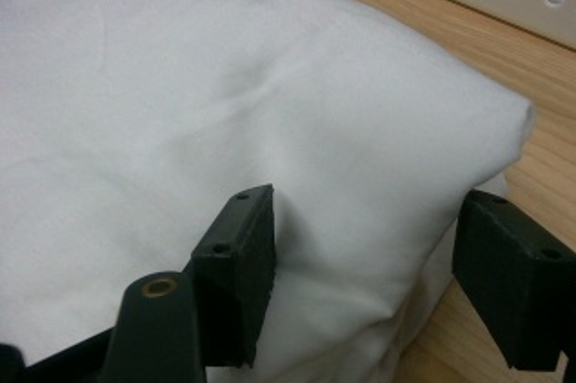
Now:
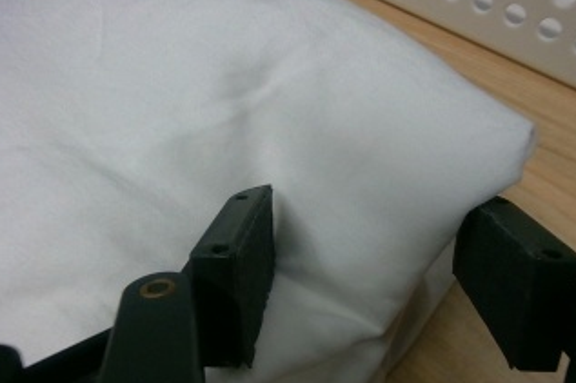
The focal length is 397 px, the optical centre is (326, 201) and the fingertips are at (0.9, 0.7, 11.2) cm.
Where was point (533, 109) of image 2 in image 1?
[573, 87]
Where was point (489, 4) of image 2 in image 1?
out of view
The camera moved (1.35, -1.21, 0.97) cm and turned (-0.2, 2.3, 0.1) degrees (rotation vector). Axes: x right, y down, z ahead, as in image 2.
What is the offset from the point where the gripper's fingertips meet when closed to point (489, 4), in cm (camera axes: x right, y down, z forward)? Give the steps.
In image 1: out of view, so can't triangulate
Estimated depth ≈ 16.7 cm
Right of the camera = (x − centre x) × depth ÷ focal length = (489 − 326) × 16.7 ÷ 397 = 6.9 cm
Down from the camera = (y − centre y) × depth ÷ focal length = (4 − 201) × 16.7 ÷ 397 = -8.3 cm
Offset = (right, down, depth) − fingertips = (6.9, -8.3, 16.7) − (0.9, 0.7, 11.2) = (6.0, -9.0, 5.5) cm
Between the fingers? no
